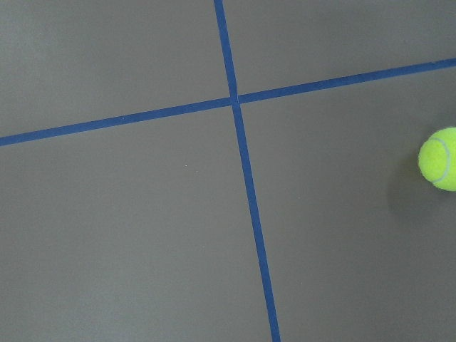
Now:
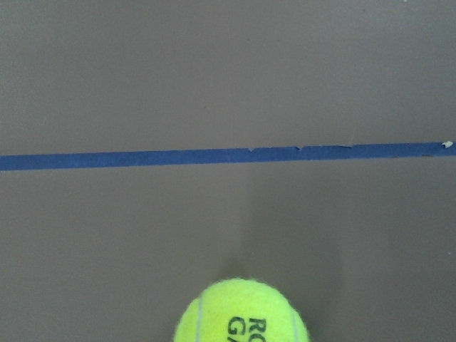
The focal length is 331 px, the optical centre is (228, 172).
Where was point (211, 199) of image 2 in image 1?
[413, 93]
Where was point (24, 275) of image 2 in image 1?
[318, 148]
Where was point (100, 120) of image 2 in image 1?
[344, 57]
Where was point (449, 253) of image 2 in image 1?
out of view
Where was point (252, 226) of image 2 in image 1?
[437, 106]
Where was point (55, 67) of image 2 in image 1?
[312, 29]
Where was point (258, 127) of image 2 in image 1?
[435, 48]
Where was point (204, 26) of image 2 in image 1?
out of view
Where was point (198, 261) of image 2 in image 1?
[410, 129]
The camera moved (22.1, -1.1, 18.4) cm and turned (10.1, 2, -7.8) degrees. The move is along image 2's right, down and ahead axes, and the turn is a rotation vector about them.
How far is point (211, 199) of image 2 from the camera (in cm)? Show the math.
Same point in image 1: (413, 93)
Lens distortion: small
Without the rotation = (413, 93) rotated by (-10.1, -2, 7.8) degrees = (400, 177)
Disparity in x = 400 - 211 = 189 px
Pixels from centre = 400 - 228 = 172 px
Depth = (focal length × move right - pixels from centre × move ahead) / disparity = (331 × 22.1 - 172 × 18.4) / 189 = (7315.1 - 3164.8) / 189 = 4150.3 / 189 = 22.0 cm
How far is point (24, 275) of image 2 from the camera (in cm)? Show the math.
Same point in image 1: (318, 148)
Lens distortion: small
Without the rotation = (318, 148) rotated by (-10.1, -2, 7.8) degrees = (305, 218)
Disparity in x = 305 - 24 = 281 px
Pixels from centre = 305 - 228 = 77 px
Depth = (focal length × move right - pixels from centre × move ahead) / disparity = (331 × 22.1 - 77 × 18.4) / 281 = (7315.1 - 1416.8) / 281 = 5898.3 / 281 = 21.0 cm
